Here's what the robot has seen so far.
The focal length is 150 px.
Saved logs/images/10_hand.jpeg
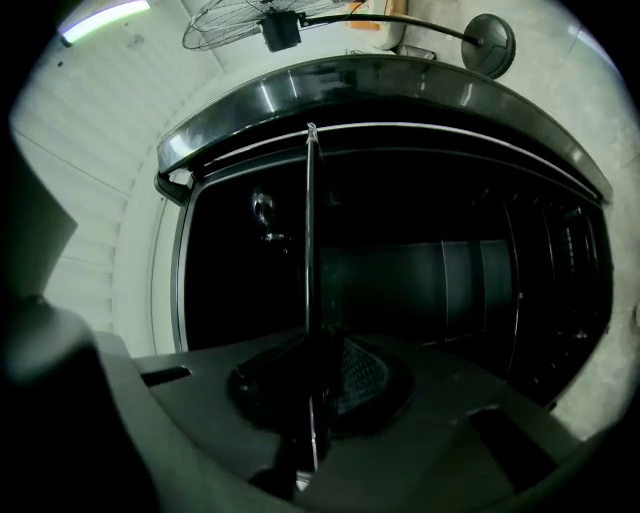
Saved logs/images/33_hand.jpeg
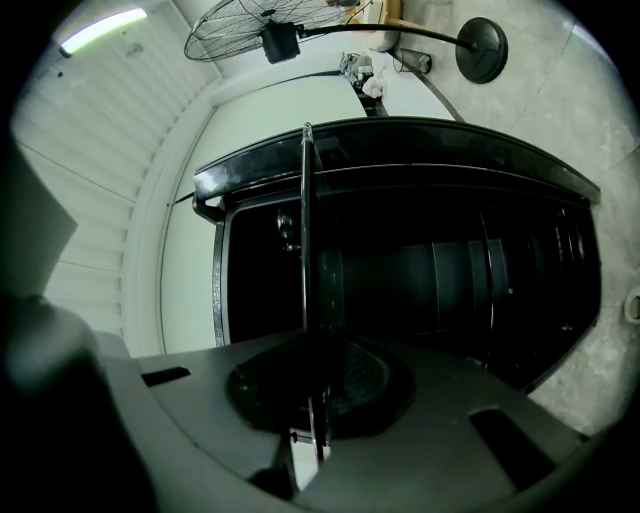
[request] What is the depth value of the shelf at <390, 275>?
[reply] 0.429m
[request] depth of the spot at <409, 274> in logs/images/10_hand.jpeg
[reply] 0.366m
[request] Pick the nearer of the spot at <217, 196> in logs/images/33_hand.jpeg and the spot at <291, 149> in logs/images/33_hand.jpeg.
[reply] The spot at <291, 149> in logs/images/33_hand.jpeg
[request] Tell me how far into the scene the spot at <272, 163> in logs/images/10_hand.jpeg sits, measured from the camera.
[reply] 0.123m
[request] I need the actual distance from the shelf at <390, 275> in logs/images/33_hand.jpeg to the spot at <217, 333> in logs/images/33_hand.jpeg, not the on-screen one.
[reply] 0.436m
